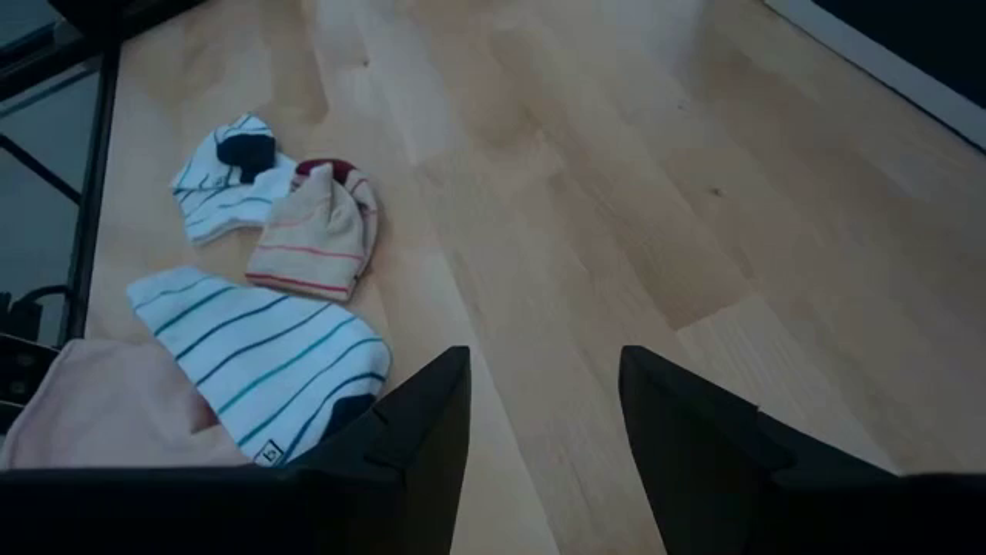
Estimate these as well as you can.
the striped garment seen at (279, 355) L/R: left
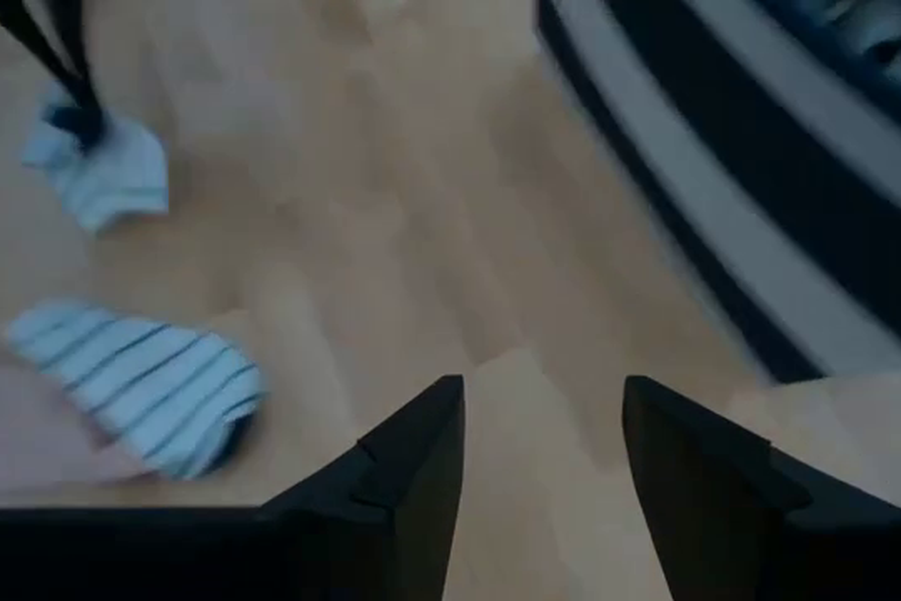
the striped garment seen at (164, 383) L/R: left
